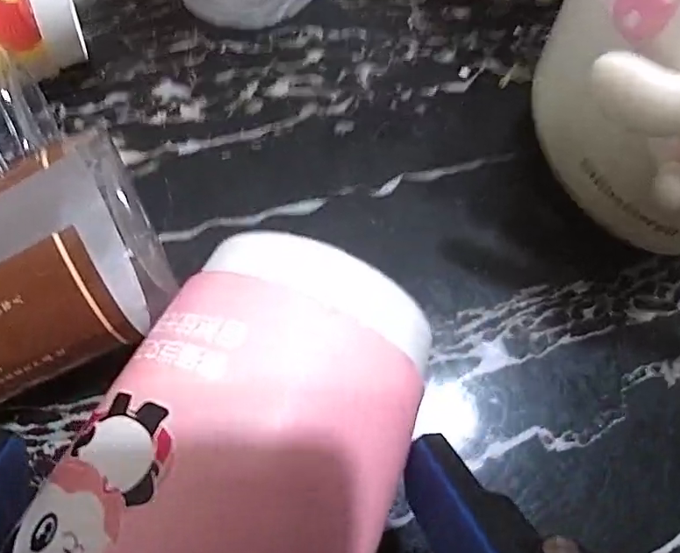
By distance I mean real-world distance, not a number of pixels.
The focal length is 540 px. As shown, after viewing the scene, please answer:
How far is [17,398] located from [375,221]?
0.439ft

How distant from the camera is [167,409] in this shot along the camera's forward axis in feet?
0.291

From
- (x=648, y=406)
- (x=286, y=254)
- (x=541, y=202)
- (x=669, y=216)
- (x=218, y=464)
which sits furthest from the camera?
(x=541, y=202)

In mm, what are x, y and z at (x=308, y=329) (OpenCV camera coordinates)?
(-6, 10, 100)

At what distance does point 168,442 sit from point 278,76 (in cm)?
16.2

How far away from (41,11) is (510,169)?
7.15 inches

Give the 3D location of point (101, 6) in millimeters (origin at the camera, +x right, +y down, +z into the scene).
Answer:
(-109, -134, 220)

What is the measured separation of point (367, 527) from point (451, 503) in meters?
0.017

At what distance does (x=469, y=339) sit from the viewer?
0.169 m

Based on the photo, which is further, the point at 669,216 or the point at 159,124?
the point at 159,124

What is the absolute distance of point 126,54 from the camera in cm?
20.7

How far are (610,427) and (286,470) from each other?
5.01 inches

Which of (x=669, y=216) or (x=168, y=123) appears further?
(x=168, y=123)

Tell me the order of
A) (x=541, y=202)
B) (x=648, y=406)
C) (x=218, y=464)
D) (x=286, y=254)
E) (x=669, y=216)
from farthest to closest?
(x=541, y=202), (x=648, y=406), (x=669, y=216), (x=286, y=254), (x=218, y=464)

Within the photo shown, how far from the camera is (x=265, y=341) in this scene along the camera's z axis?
0.318 ft

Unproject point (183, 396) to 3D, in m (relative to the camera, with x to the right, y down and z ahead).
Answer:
(-0.027, 0.021, 0.090)

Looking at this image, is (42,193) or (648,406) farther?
(648,406)

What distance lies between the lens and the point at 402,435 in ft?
0.352

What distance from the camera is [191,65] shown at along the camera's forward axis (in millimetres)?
205

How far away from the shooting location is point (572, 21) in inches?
5.61

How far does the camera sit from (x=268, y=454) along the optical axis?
0.086 meters

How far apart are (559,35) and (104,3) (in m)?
0.204

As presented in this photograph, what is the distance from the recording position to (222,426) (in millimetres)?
87
